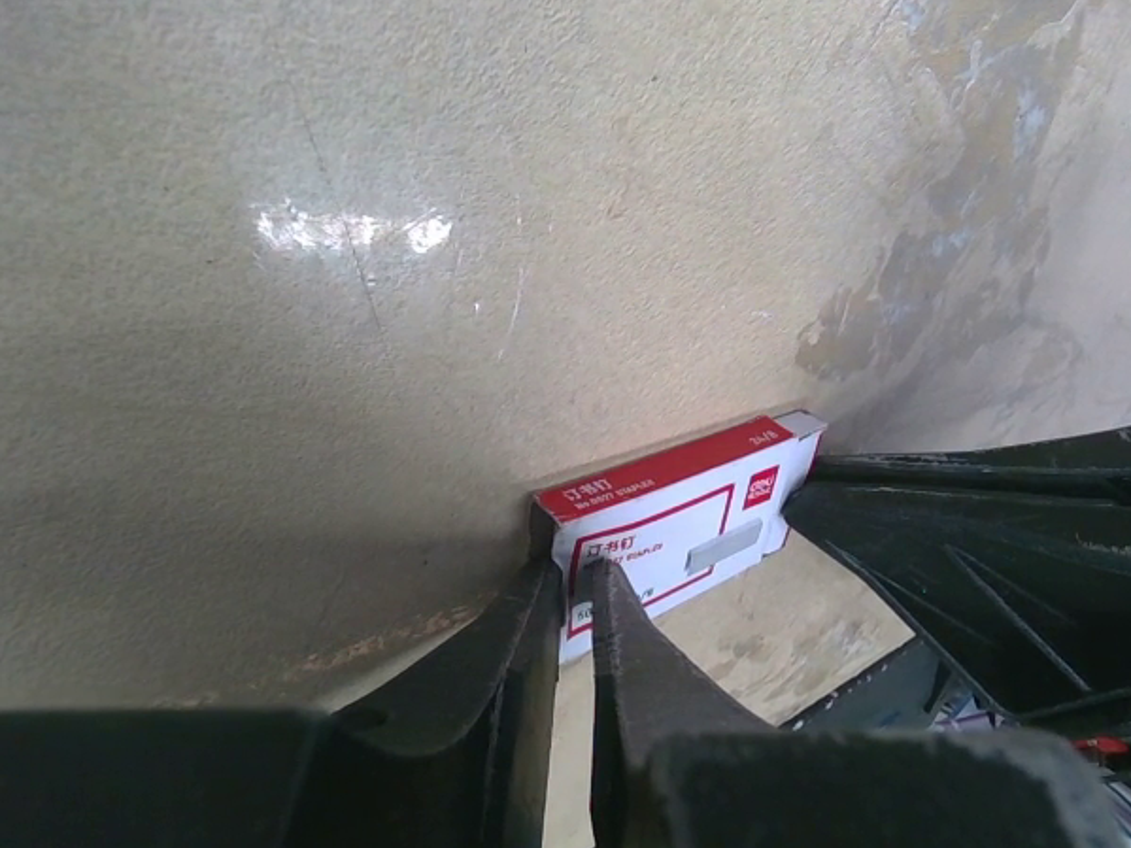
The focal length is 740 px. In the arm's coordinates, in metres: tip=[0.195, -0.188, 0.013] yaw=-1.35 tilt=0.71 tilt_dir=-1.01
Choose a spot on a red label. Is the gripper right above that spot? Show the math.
Red label: at (618, 484)
Spot straight below the gripper: (575, 573)
Offset right in the picture ≈ 0.012 m
Offset up in the picture ≈ 0.017 m
Picture right, in the arm's axes = (cos(yaw), sin(yaw)) = (cos(-1.35), sin(-1.35)) = (0.219, -0.976)
Picture up, in the arm's axes = (-sin(yaw), cos(yaw)) = (0.976, 0.219)
Move = offset right × picture right + offset up × picture up = 0.012 × (0.219, -0.976) + 0.017 × (0.976, 0.219) = (0.019, -0.008) m
New position = tip + move = (0.195, -0.188) + (0.019, -0.008) = (0.214, -0.196) m
Distance to move = √(0.019² + (-0.008)²) = 0.021 m
Lined up (within 0.02 m)? 0.021 ≥ 0.02, so no
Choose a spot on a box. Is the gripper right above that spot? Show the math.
Box: at (686, 516)
Spot straight below the gripper: (575, 573)
Offset right in the picture ≈ 0.027 m
Offset up in the picture ≈ 0.003 m
Picture right, in the arm's axes = (cos(yaw), sin(yaw)) = (cos(-1.35), sin(-1.35)) = (0.219, -0.976)
Picture up, in the arm's axes = (-sin(yaw), cos(yaw)) = (0.976, 0.219)
Move = offset right × picture right + offset up × picture up = 0.027 × (0.219, -0.976) + 0.003 × (0.976, 0.219) = (0.009, -0.026) m
New position = tip + move = (0.195, -0.188) + (0.009, -0.026) = (0.204, -0.214) m
Distance to move = √(0.009² + (-0.026)²) = 0.028 m
Lined up (within 0.02 m)? 0.028 ≥ 0.02, so no
